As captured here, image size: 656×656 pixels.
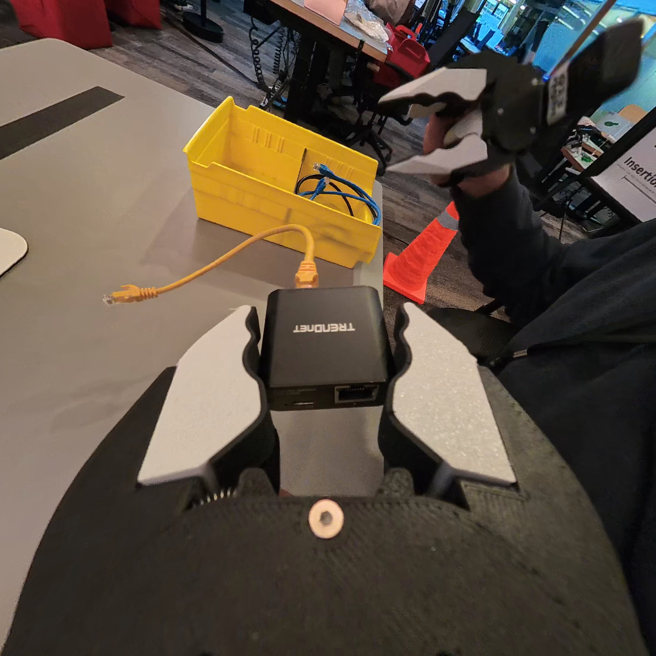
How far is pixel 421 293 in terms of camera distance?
1647mm

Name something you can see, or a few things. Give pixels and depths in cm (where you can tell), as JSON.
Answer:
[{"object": "orange traffic cone", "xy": [419, 255], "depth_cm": 149.2}, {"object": "blue cord", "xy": [340, 191]}, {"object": "grey table", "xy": [89, 213], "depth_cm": 36.9}, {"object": "bin", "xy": [248, 184], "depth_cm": 36.8}, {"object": "orange ethernet cord", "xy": [220, 262]}, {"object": "small black switch", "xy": [323, 340], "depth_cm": 10.8}]

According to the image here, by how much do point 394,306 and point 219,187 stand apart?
130.4cm

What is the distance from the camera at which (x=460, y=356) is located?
0.092 meters

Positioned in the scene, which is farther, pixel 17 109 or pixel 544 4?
pixel 544 4

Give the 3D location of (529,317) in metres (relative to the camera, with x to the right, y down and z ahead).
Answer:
(0.318, -0.017, 0.436)

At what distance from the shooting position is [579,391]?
0.261 meters

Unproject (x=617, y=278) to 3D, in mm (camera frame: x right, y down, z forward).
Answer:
(308, -52, 293)

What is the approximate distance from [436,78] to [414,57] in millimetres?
2337

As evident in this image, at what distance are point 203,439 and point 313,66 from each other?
3029 mm

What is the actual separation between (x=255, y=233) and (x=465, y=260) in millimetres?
2110

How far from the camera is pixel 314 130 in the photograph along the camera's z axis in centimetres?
243.5

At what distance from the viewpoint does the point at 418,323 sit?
10.9 centimetres

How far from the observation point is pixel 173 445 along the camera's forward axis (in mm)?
65

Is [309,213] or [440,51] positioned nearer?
[309,213]

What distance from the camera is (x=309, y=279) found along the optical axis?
14.1 cm

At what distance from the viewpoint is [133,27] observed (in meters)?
2.298

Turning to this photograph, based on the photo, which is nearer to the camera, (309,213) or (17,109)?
(309,213)
